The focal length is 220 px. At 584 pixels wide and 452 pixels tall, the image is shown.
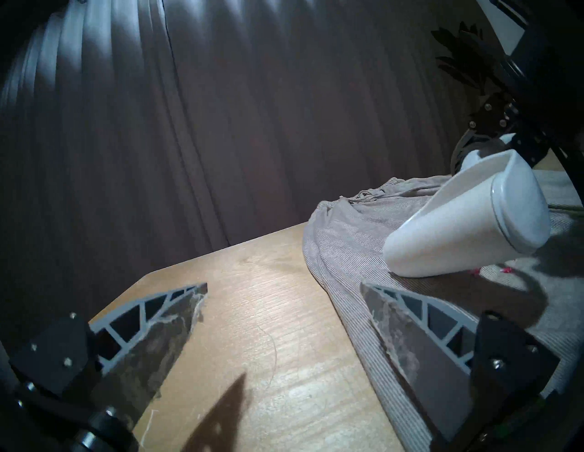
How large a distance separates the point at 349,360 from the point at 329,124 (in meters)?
1.259

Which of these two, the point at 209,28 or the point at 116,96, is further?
the point at 209,28

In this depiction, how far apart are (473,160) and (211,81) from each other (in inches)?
50.85

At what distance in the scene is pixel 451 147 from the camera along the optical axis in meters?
1.293

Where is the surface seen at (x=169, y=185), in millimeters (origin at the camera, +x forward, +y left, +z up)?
(1077, 607, 202)

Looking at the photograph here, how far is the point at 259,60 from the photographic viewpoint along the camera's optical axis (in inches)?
43.74

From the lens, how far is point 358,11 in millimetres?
1132

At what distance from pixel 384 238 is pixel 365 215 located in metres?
0.155

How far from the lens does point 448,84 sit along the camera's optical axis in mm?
1250

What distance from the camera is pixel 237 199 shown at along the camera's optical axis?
1159 millimetres

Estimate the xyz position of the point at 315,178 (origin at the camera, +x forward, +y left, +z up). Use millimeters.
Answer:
(1221, -143, 257)

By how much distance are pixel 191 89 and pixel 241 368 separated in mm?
1313

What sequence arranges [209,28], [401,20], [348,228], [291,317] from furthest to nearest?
[401,20]
[209,28]
[348,228]
[291,317]

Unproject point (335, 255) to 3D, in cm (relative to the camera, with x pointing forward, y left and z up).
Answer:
(24.3, -5.1, -3.4)

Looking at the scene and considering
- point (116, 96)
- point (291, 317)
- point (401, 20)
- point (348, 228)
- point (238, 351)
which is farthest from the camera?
point (401, 20)

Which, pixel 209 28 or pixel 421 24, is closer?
pixel 209 28

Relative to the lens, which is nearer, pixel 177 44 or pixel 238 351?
pixel 238 351

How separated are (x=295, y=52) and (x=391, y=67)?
22.88 inches

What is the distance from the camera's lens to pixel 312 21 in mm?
1115

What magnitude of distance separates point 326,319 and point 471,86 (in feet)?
5.364

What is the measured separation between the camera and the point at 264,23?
1.095 meters

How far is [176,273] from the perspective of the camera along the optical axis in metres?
0.449

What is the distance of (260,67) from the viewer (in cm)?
111.4
